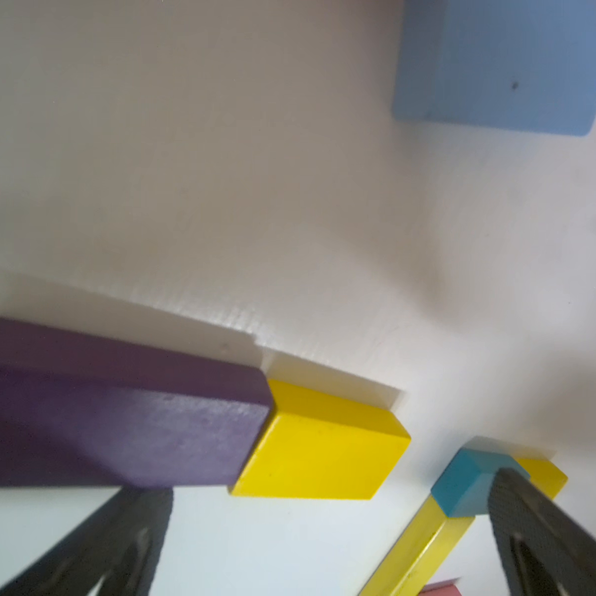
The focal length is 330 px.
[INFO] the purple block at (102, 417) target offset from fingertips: Left: 48 mm, up: 35 mm and back: 10 mm.
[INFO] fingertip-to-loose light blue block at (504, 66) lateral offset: Right: 39 mm.
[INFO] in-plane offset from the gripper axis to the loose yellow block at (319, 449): Left: 4 mm and up: 3 mm.
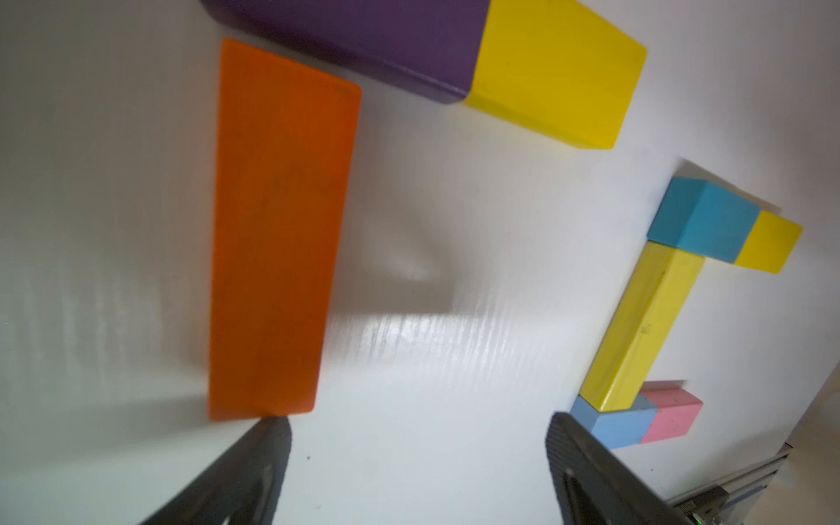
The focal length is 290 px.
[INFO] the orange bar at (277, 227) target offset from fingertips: Left: 35 mm, up: 62 mm and forward: 6 mm.
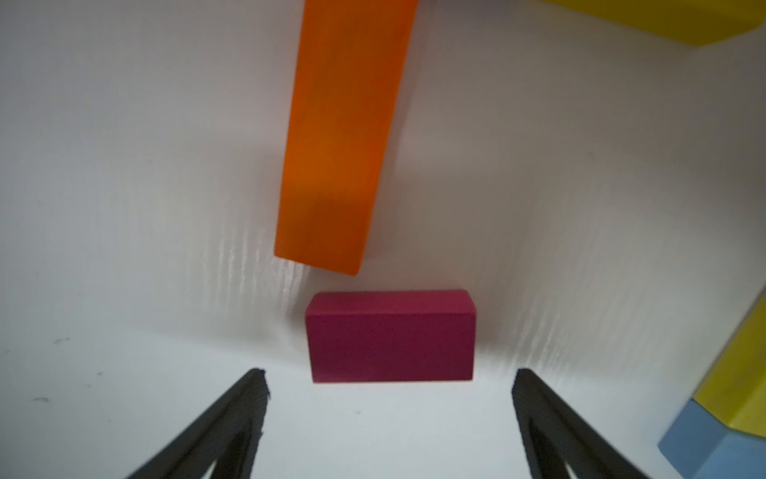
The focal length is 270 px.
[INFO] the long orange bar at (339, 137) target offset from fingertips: Left: 15 mm, up: 77 mm and forward: 23 mm.
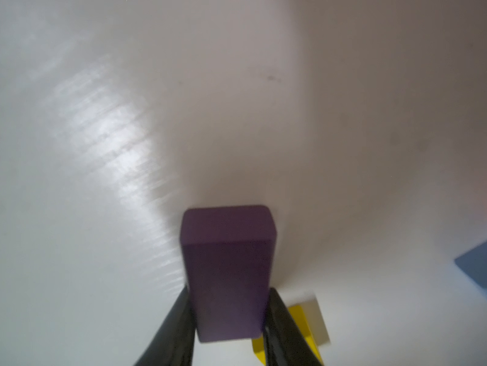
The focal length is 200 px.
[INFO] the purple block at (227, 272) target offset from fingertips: Left: 1 mm, up: 32 mm and back: 14 mm.
